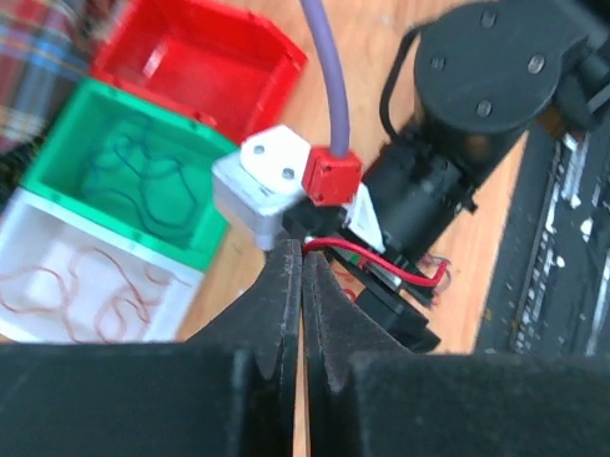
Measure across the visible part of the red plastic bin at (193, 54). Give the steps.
Actual span ≈ 18.3 cm
Opposite edges: (120, 21), (288, 98)
Apparent span = √((288 - 120)² + (98 - 21)²) = 185 px
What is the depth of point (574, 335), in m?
0.500
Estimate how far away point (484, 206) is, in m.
0.536
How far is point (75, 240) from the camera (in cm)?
55.9
